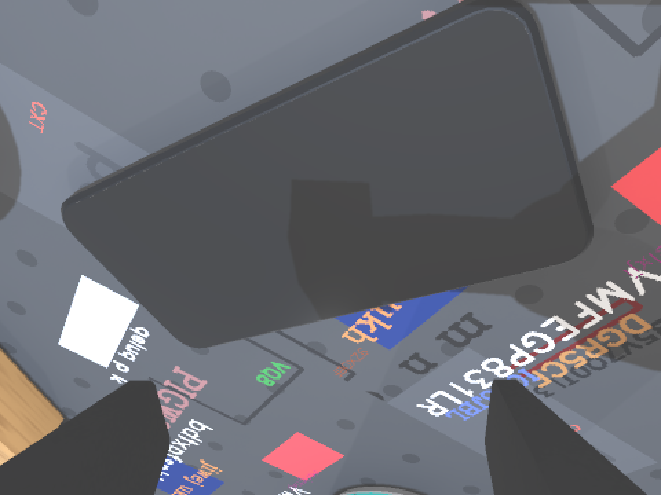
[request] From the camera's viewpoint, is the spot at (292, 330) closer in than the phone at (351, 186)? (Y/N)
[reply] N
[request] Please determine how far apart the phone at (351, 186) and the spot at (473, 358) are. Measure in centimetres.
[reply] approx. 8.1 cm
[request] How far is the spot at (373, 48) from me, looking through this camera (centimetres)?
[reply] approx. 10.2 cm
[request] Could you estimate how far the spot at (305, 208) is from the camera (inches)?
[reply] approx. 5.1 in
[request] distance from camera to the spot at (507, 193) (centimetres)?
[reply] approx. 11.3 cm
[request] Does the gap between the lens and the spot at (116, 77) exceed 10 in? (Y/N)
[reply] N
